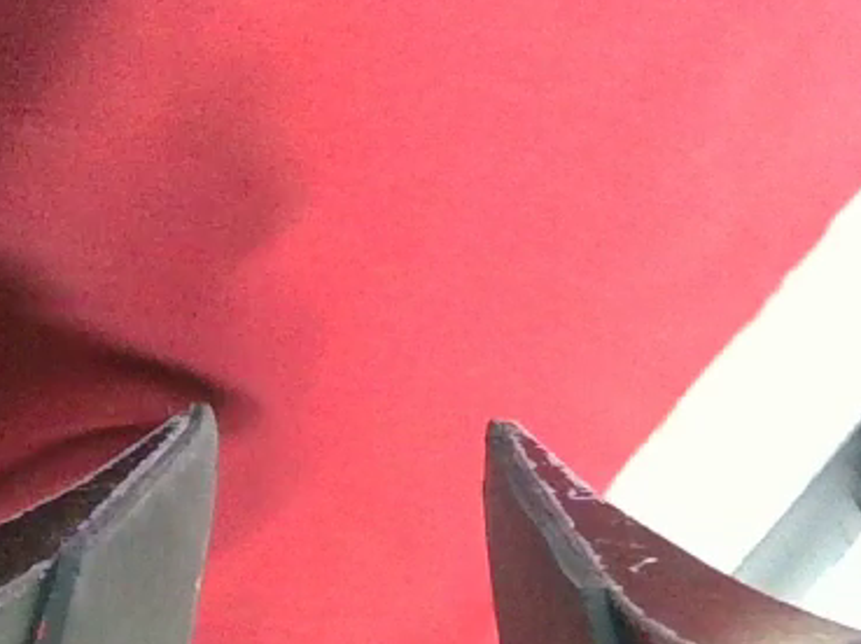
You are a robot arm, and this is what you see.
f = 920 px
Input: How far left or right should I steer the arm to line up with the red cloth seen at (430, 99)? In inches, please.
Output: 0.6 to the right
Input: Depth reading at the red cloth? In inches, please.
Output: 8.4
